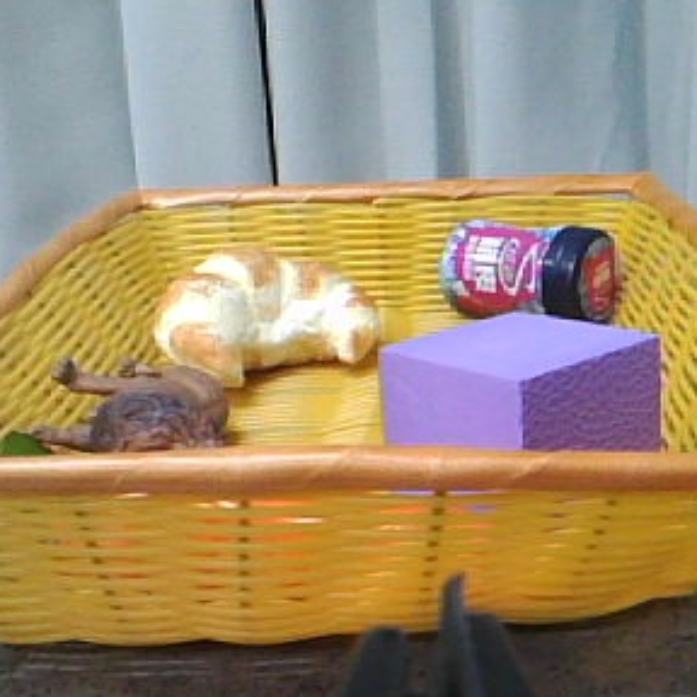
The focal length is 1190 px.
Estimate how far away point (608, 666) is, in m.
0.317
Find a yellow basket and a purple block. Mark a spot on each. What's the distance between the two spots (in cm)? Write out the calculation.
Yellow basket: pixel (301, 526), depth ≈ 27.9 cm
Purple block: pixel (521, 383), depth ≈ 30.7 cm
Difference in the image plane ≈ 6.4 cm
Depth difference = 30.7 − 27.9 = 2.8 cm
Straight-line distance = √(difference in the image plane² + depth difference²) = √(6.4² + 2.8²) = 7.0 cm
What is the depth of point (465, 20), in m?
0.722
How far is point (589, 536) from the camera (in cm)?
28.6
